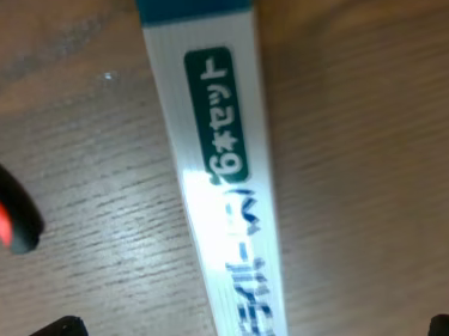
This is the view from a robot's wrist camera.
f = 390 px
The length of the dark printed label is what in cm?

About 2.7 centimetres.

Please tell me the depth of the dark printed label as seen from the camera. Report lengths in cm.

Somewhere near 7.2 centimetres.

